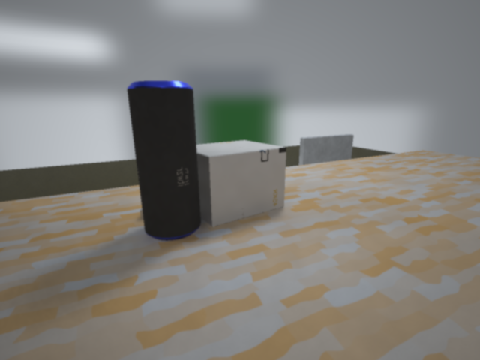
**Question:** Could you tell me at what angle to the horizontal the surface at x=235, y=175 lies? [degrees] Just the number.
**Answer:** 90

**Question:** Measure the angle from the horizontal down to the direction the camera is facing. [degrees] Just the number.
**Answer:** 16

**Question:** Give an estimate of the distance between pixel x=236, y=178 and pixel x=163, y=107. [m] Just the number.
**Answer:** 0.10

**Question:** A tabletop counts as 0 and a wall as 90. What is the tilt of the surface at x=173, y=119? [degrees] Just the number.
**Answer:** 90

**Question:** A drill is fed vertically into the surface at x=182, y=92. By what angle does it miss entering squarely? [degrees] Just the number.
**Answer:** 90

